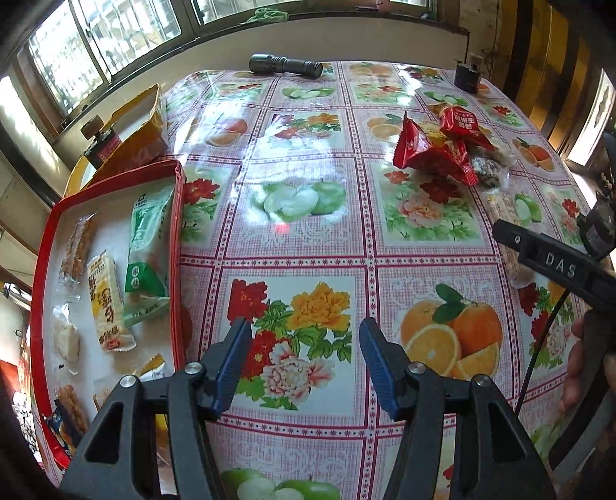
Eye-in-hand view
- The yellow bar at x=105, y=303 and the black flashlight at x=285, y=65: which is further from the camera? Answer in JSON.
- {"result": "black flashlight"}
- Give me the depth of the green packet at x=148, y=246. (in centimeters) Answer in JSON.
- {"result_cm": 14.6}
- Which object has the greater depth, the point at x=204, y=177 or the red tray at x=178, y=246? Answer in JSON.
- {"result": "point at x=204, y=177"}
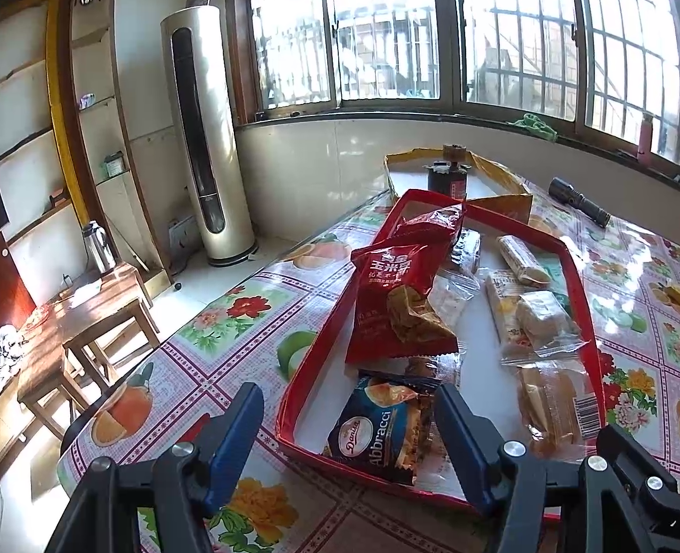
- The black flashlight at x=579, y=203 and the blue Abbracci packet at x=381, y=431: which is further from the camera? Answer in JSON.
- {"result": "black flashlight"}
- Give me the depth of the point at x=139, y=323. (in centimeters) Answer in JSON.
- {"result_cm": 90.8}
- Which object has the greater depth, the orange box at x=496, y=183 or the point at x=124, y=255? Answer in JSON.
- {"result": "point at x=124, y=255"}
